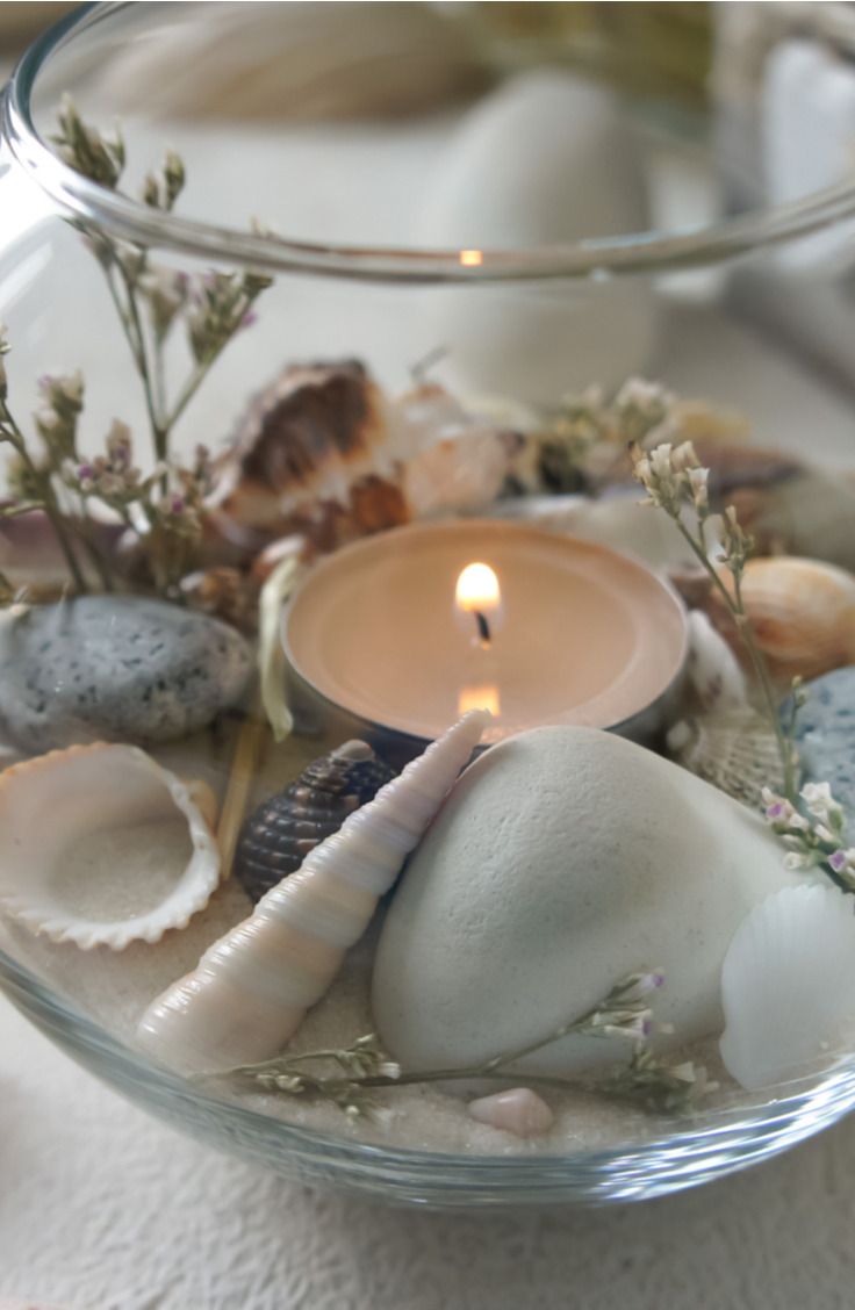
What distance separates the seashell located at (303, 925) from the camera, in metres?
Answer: 0.170 m.
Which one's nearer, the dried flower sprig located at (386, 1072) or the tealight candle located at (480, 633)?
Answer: The dried flower sprig.
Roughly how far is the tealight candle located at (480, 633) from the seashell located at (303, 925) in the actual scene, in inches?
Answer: 1.7 in.
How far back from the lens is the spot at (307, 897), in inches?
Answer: 6.7 in.
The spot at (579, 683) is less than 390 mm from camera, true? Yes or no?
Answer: Yes.
